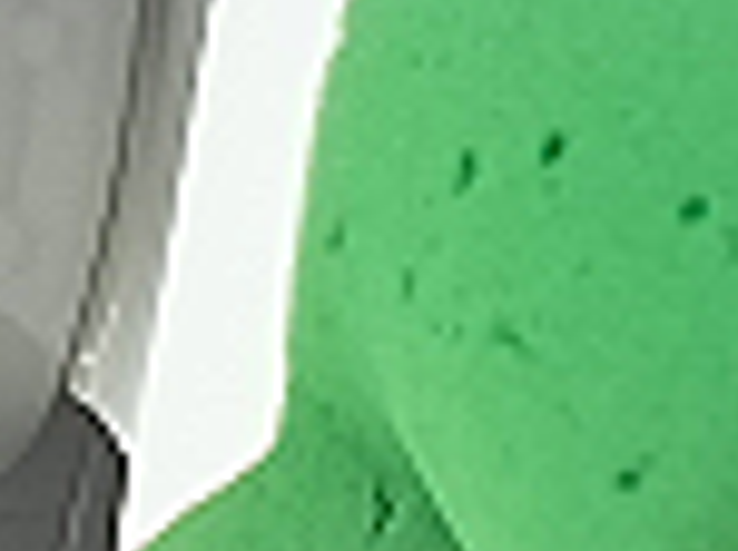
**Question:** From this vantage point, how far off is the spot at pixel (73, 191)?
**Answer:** 391 millimeters.

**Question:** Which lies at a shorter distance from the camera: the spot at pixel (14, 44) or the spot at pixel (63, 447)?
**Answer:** The spot at pixel (14, 44) sits closer.

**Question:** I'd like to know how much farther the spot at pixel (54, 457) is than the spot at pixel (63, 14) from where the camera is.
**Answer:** It's 248 millimeters deeper.

